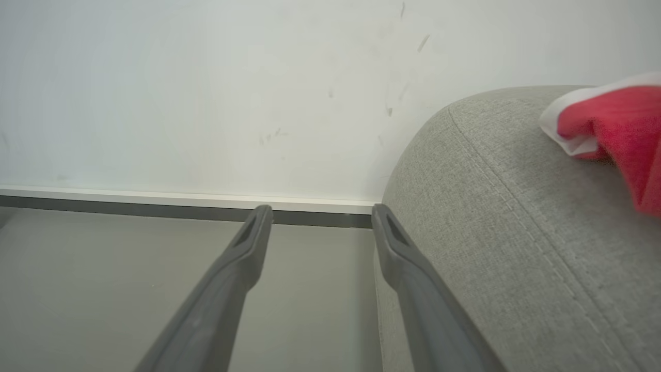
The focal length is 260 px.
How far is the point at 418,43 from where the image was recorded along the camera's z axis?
1.020 feet

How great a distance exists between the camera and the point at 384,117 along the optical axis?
37.4cm

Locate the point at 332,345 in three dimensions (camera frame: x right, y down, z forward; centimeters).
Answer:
(0.3, 19.7, 34.9)

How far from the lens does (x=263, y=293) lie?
410 millimetres

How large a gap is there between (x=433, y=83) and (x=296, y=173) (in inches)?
10.10

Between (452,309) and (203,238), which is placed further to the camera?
(203,238)

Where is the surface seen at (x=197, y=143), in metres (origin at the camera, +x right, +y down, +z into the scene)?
(-0.232, -0.107, 0.436)

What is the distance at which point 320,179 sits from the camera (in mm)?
459

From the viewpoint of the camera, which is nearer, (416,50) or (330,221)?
(416,50)

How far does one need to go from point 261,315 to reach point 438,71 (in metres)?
0.43

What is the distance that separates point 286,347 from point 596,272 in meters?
0.36

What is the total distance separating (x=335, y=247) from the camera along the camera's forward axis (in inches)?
18.93

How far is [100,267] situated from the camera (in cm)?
44.2

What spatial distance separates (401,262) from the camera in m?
0.08

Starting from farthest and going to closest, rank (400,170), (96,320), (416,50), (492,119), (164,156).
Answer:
(164,156), (96,320), (416,50), (400,170), (492,119)

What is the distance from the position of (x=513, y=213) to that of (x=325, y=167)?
13.98 inches

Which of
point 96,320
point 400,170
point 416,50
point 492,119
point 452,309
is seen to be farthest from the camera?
point 96,320

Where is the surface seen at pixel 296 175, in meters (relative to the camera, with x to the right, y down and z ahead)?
(-0.062, -0.054, 0.458)

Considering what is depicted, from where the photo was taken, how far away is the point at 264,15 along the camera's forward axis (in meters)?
0.31

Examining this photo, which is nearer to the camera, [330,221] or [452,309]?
[452,309]

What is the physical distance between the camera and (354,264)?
0.45 m

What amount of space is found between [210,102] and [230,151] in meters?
0.09

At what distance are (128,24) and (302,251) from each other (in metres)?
0.43
